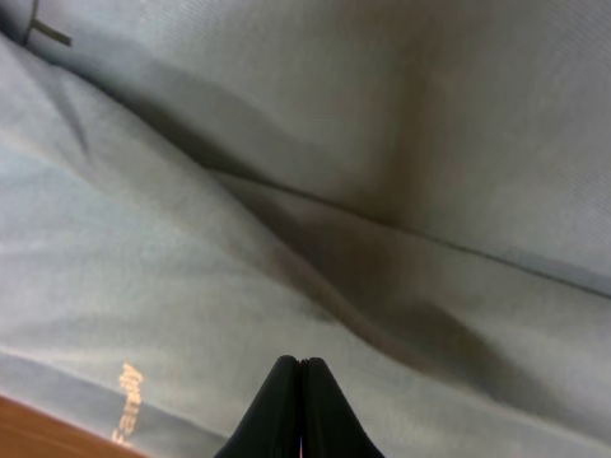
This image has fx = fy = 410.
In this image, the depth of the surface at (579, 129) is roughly 8.2 cm.
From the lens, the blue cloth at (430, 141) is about 9.1 cm away.
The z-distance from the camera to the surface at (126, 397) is 13.8 cm.
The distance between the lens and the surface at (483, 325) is 10.4 cm.
